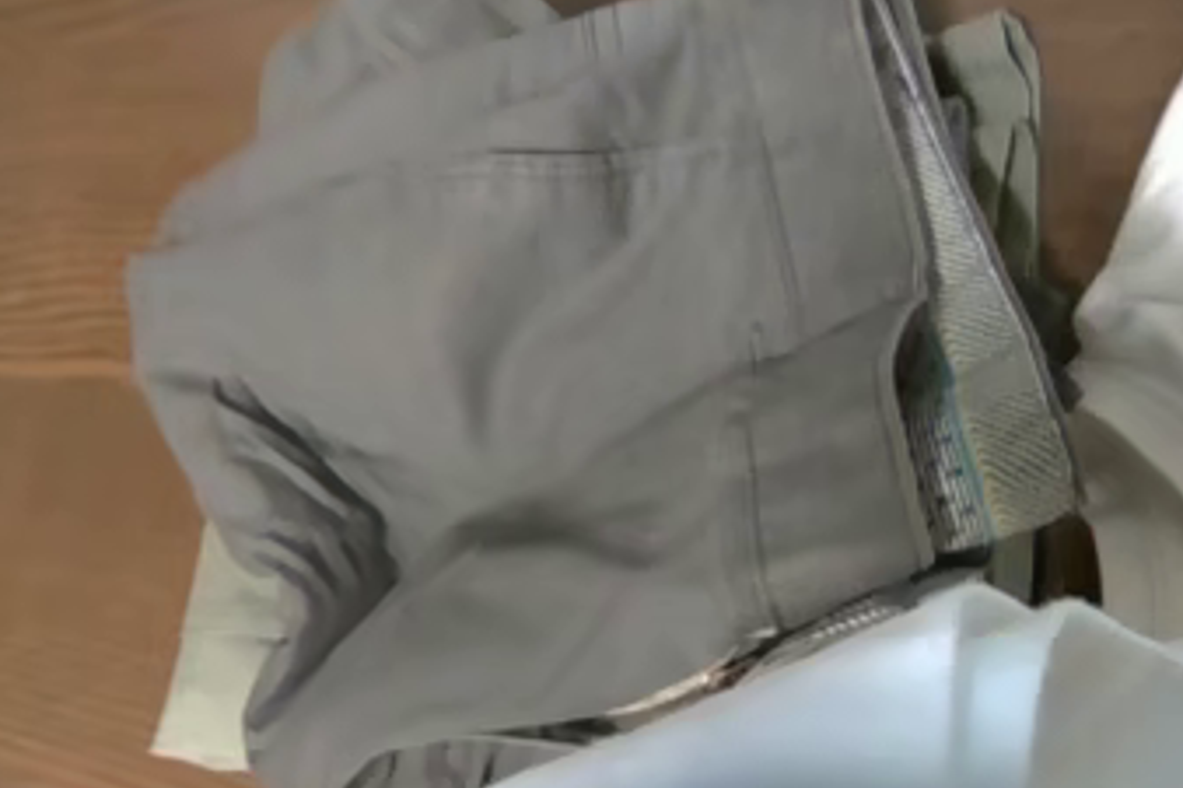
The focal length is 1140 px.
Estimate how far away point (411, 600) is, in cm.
33.2
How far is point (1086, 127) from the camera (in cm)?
35.1
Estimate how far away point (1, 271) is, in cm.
58.6
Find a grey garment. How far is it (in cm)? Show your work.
Position in the image: (537, 288)
Endpoints: (172, 444), (917, 223)
Size in pixels = sqrt((917 - 172)^2 + (444 - 223)^2) = 777 px
Real size ≈ 24.6 cm
Depth = focal length * real size / size in pixels = 1140 * 24.6 / 777 = 36.1 cm
